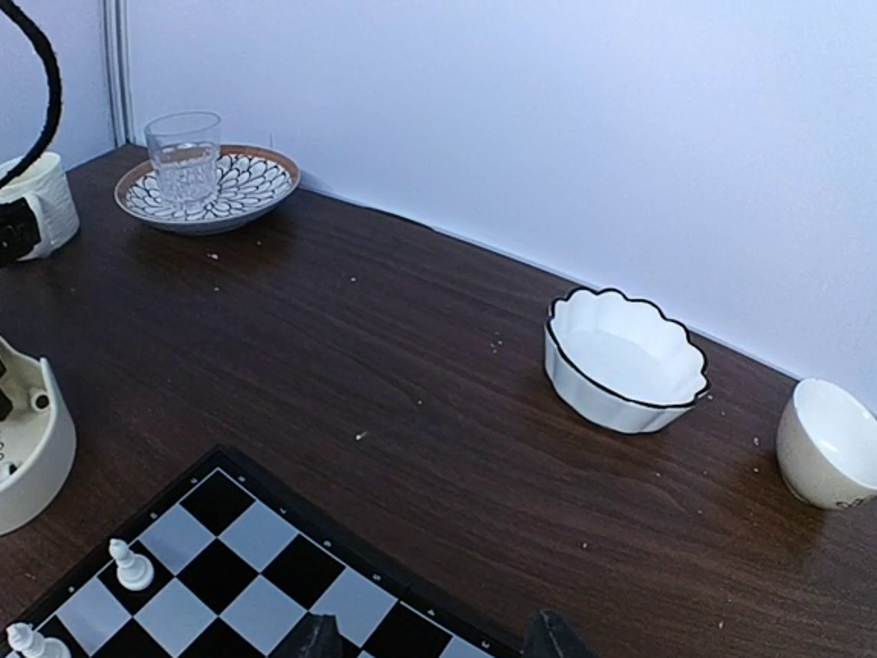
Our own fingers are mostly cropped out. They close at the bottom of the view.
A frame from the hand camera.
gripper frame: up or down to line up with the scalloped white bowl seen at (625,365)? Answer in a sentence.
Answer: In the gripper frame, the vertical direction toward the scalloped white bowl seen at (625,365) is down.
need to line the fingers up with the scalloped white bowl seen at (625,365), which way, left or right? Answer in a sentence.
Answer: To grasp the scalloped white bowl seen at (625,365), the jaws have to slide right.
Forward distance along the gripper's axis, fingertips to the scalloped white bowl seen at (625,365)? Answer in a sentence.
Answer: Along the gripper's pointing direction, the scalloped white bowl seen at (625,365) lies ahead of the fingertips by 320 mm.
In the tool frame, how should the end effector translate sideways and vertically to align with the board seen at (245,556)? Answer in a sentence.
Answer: The in-plane displacement from the gripper axis to the board seen at (245,556) amounts to 94 mm to the left and 102 mm down.
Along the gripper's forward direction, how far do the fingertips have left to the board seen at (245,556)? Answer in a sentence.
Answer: Along the gripper's pointing direction, the board lies ahead of the fingertips by 120 mm.
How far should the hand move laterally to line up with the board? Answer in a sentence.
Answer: I need to move sideways to line up with the board, and the move is 94 mm to the left.
